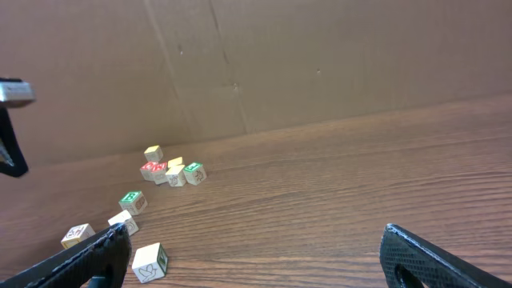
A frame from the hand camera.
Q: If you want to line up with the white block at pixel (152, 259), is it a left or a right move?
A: left
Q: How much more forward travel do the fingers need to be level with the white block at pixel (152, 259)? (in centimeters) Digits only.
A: 14.9
